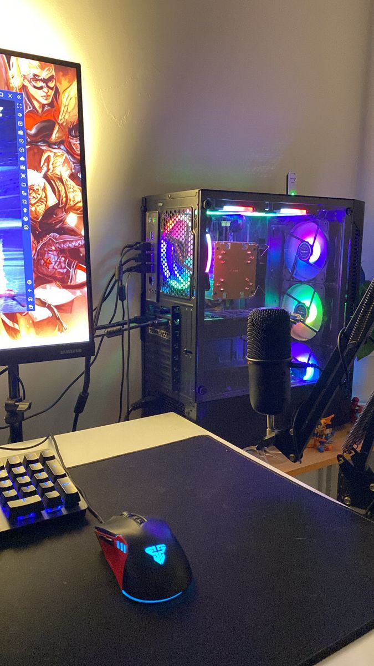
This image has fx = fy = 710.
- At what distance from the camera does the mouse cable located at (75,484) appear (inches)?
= 32.7
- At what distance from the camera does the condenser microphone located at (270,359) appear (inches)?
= 32.6
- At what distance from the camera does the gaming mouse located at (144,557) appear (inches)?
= 26.5
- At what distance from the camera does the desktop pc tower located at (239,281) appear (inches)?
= 46.0
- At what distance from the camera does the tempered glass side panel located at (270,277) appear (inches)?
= 50.6
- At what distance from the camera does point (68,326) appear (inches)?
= 37.3
